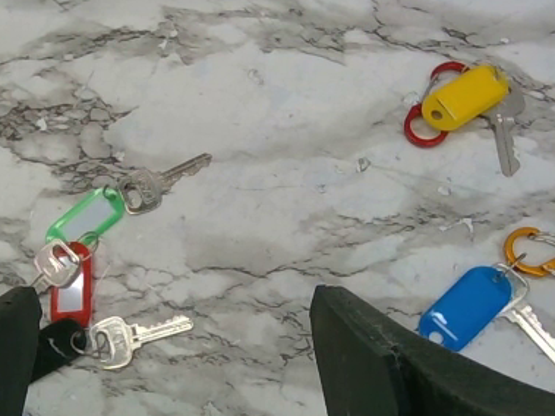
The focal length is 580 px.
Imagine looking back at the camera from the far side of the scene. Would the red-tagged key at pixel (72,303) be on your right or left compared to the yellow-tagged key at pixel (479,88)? right
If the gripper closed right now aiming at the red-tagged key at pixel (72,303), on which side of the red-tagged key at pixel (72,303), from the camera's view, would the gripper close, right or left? right
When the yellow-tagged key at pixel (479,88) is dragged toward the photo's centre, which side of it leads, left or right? left
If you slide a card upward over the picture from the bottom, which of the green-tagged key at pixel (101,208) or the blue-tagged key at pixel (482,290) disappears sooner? the blue-tagged key
